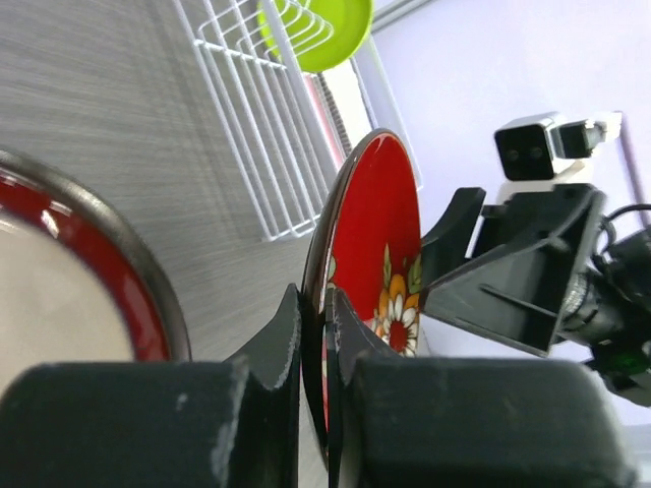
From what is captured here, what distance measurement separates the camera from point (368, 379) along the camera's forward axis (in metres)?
0.04

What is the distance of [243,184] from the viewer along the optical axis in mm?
401

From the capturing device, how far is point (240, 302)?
1.143 feet

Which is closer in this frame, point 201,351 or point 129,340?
point 129,340

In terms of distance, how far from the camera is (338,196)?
0.418 ft

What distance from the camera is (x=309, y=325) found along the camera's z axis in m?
0.12

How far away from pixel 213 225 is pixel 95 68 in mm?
143

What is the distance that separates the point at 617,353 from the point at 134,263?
1.114ft

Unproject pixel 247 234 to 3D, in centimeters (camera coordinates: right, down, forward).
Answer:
(-7.6, -1.1, 38.4)

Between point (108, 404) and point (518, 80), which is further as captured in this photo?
point (518, 80)

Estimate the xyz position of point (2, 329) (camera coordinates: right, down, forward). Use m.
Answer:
(-0.158, 0.041, 0.193)

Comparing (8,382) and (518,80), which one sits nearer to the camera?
(8,382)

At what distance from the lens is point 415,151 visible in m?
0.83

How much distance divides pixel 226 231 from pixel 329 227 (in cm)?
25.4

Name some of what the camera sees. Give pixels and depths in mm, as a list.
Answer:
- plate (381, 229): 201 mm

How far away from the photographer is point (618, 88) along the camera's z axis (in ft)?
2.19

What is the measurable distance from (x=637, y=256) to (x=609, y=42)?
603 millimetres

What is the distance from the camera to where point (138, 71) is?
0.32 metres
